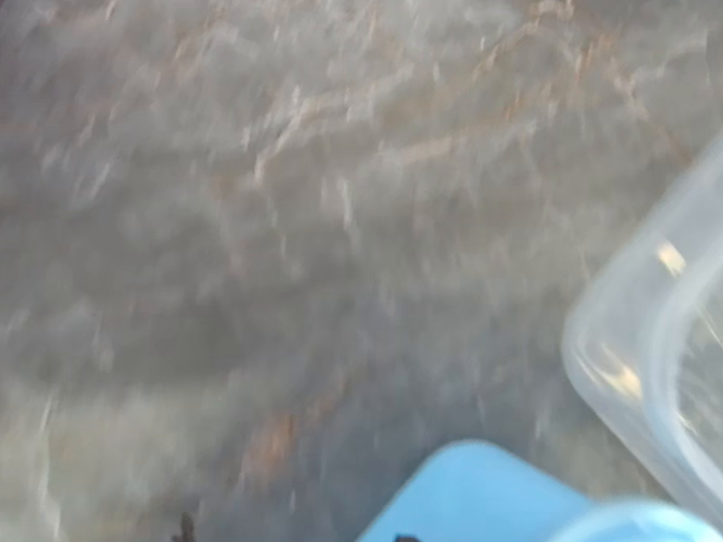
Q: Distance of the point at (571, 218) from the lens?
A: ~17 centimetres
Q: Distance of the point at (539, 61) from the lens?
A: ~17 centimetres
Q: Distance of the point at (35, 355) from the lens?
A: ~14 centimetres
